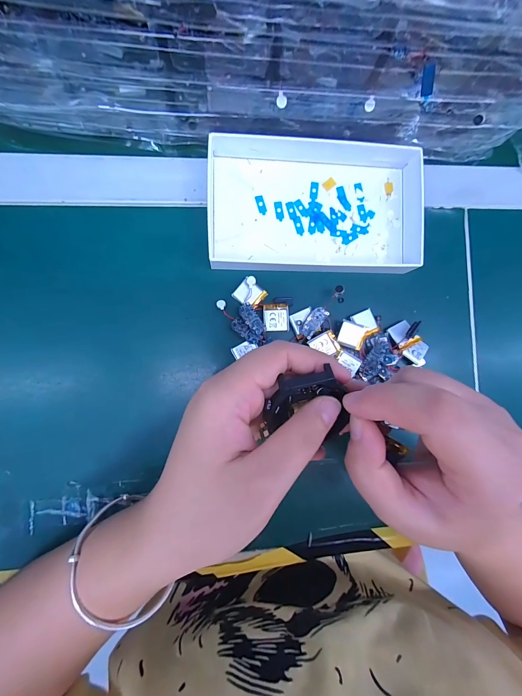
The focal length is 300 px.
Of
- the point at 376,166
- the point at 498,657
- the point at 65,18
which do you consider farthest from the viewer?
the point at 376,166

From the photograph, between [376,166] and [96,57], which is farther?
[376,166]

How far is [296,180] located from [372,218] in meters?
0.075

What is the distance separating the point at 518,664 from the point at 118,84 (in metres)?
0.469

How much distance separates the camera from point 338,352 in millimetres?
256

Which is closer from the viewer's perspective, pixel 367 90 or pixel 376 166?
pixel 367 90

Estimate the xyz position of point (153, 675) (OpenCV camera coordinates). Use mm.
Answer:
(-67, 205, 190)

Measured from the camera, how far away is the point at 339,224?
268mm

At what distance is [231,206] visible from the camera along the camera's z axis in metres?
0.256

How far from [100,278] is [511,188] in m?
0.498

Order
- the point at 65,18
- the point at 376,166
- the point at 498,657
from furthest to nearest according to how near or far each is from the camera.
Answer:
the point at 376,166
the point at 498,657
the point at 65,18

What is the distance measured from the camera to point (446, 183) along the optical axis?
11.22 inches

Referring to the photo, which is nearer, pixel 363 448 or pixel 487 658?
pixel 363 448

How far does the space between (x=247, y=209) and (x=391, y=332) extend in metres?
0.164

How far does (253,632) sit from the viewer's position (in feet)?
0.679

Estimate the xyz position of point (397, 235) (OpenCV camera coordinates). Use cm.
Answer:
(12.3, -10.1, 27.4)

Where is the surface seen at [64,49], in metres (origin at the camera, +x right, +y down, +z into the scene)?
(-0.122, -0.186, 0.189)

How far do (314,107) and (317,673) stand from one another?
39.5cm

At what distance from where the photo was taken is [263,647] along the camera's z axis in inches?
7.79

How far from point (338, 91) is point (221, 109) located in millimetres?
89

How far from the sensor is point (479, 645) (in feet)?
0.670

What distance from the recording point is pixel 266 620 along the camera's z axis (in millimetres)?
219

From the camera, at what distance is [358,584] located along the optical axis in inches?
10.80
